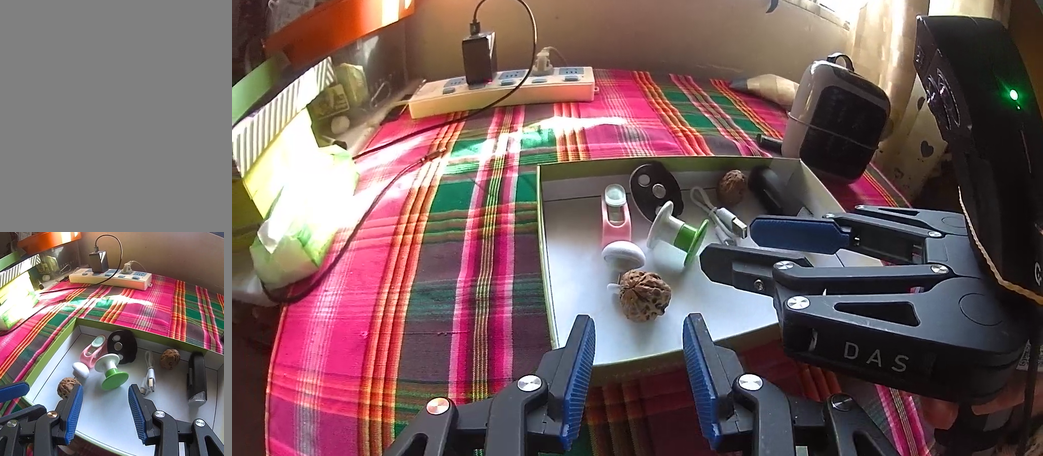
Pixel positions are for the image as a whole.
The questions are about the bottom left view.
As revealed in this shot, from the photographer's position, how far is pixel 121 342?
0.184 m

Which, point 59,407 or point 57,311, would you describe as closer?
point 59,407

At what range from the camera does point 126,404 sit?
152mm

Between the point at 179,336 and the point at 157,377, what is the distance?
0.302 ft

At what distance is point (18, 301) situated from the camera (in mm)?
294

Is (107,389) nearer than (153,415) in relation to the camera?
No

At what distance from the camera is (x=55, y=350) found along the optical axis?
0.185 metres

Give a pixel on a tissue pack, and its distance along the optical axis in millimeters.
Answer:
[13,312], 277 millimeters

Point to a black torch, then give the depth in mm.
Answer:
(197,380), 135 mm

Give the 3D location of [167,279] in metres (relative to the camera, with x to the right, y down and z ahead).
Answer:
(0.175, -0.204, 0.377)

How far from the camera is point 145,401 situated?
0.301 feet

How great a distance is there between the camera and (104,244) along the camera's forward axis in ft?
1.492

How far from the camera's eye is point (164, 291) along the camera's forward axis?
322 mm

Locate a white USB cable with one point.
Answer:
(149, 375)

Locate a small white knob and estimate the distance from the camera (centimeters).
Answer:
(80, 369), 16.2 centimeters

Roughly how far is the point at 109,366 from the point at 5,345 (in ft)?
0.842

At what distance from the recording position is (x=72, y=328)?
0.692 ft

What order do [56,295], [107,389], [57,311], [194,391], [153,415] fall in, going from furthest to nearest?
[56,295]
[57,311]
[107,389]
[194,391]
[153,415]

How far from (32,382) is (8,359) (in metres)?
0.124

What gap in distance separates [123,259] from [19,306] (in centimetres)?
40.8

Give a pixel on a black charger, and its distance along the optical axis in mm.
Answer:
[110,277], 343 mm

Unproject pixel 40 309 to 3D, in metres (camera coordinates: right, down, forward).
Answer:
(-0.178, -0.091, 0.313)

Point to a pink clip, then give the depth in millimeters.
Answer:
(93, 352), 187 millimeters
